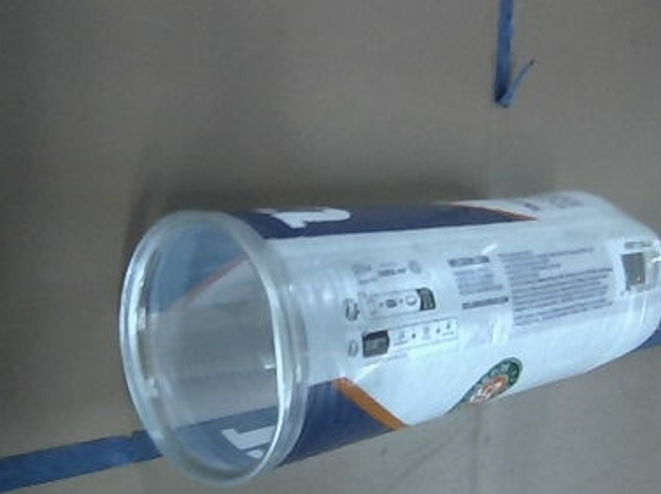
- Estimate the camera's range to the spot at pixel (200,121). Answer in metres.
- 0.261 metres
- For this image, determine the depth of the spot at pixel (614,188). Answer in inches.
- 17.6 inches
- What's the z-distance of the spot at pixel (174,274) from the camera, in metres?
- 0.237 metres
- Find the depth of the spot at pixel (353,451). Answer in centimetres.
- 31.8 centimetres
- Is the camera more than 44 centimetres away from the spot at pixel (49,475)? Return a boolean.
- False
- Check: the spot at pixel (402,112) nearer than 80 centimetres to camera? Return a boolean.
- True
